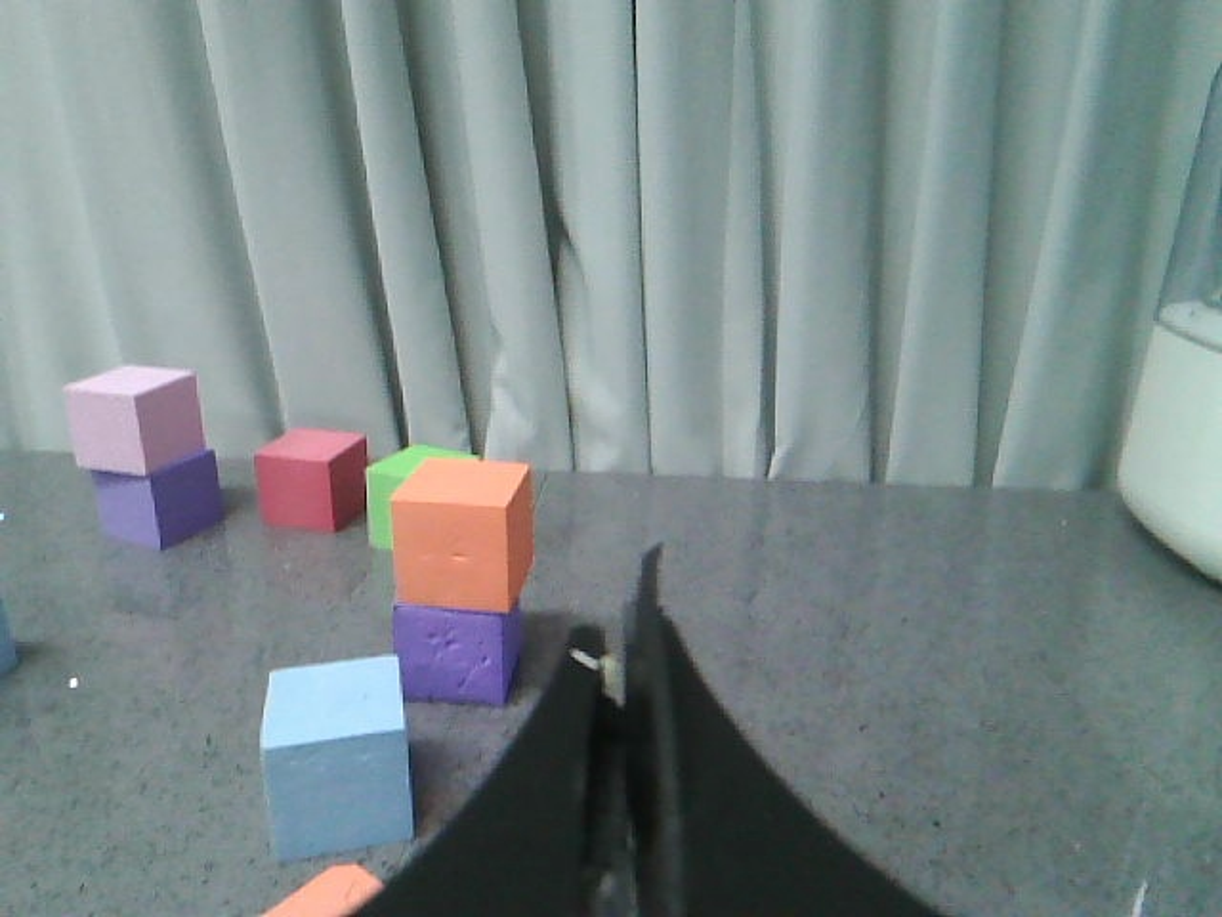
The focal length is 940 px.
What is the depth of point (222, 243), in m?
0.805
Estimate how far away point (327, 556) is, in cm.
67.4
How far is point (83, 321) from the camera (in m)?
0.836
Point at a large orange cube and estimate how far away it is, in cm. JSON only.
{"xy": [461, 514], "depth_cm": 47.4}
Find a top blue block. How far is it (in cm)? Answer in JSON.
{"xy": [329, 702], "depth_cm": 42.0}
